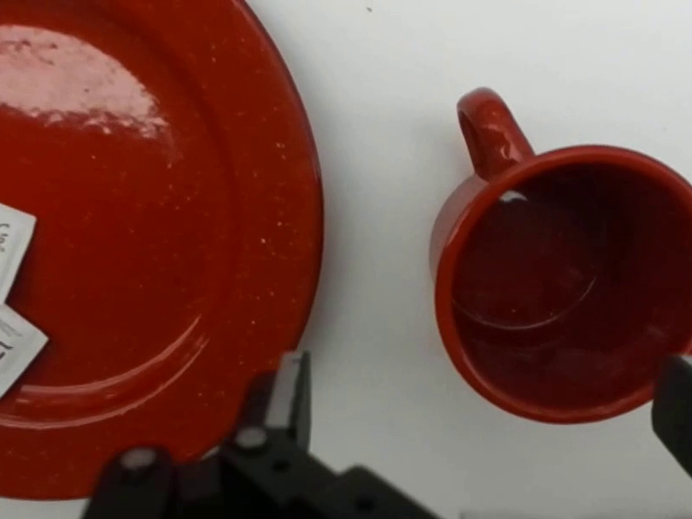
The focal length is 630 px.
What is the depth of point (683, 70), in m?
0.26
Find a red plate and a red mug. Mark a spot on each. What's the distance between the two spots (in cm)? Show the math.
Red plate: at (119, 120), depth ≈ 26.6 cm
Red mug: at (578, 249), depth ≈ 27.5 cm
Gap across the image ≈ 20.5 cm
Depth gap = 27.5 − 26.6 = 0.9 cm
Total distance = √(gap across the image² + depth gap²) = √(20.5² + 0.9²) = 20.5 cm
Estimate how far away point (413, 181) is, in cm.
27.3
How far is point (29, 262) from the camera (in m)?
0.28
